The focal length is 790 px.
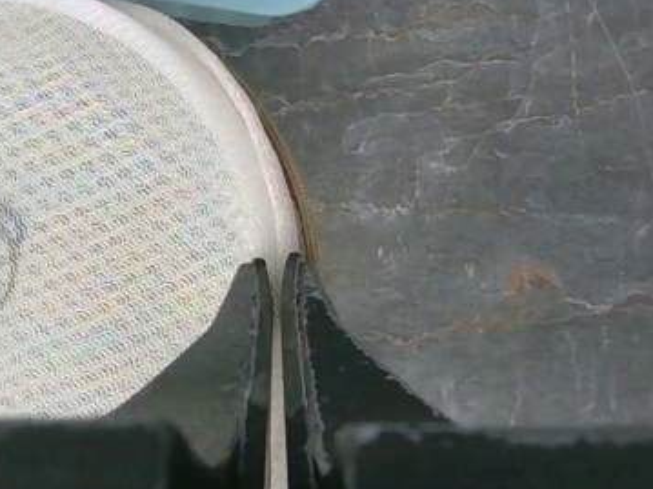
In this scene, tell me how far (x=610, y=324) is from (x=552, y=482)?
27.7 centimetres

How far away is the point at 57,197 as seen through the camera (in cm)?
15.8

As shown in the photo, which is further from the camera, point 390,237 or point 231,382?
point 390,237

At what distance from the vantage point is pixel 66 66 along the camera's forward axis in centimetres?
15.3

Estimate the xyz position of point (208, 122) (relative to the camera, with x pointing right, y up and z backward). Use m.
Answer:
(-0.023, 0.024, -0.150)

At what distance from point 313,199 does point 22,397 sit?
0.441 feet

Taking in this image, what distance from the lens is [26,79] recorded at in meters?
0.154

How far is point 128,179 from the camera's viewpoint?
0.155 metres

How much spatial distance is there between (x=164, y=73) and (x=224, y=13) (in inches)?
1.70

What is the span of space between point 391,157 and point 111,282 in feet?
0.459

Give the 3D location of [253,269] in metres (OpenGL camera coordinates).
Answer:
(-0.013, -0.004, -0.138)

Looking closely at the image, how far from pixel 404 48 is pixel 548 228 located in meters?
0.083

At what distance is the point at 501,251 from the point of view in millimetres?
285

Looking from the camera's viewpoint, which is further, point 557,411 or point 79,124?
point 557,411

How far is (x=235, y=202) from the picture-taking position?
151mm

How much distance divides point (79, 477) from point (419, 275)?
0.253 metres

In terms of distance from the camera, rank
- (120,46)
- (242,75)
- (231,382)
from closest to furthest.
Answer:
(231,382)
(120,46)
(242,75)

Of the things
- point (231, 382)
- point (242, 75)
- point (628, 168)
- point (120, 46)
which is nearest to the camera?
point (231, 382)

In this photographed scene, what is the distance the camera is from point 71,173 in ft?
0.515

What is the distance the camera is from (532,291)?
0.946 feet

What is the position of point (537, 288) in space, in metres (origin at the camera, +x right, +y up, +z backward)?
(0.076, -0.015, -0.288)

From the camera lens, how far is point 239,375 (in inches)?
3.61
